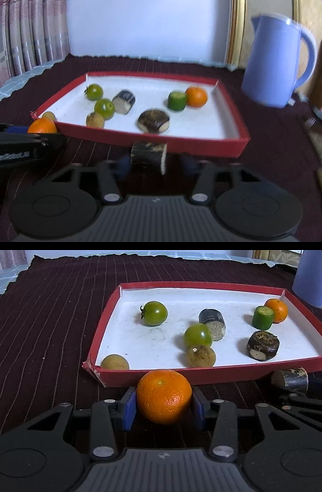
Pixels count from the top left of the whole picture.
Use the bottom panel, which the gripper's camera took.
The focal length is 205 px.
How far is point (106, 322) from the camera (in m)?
0.255
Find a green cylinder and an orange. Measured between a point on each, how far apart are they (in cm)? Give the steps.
Green cylinder: pixel (263, 318), depth ≈ 27.4 cm
Orange: pixel (164, 396), depth ≈ 12.8 cm
Gap across the image ≈ 16.1 cm
Depth gap = 27.4 - 12.8 = 14.6 cm
Total distance = √(gap across the image² + depth gap²) = √(16.1² + 14.6²) = 21.7 cm
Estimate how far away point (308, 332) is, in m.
0.276
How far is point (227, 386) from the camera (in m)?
0.206
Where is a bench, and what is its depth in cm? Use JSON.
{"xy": [42, 314], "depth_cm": 31.8}
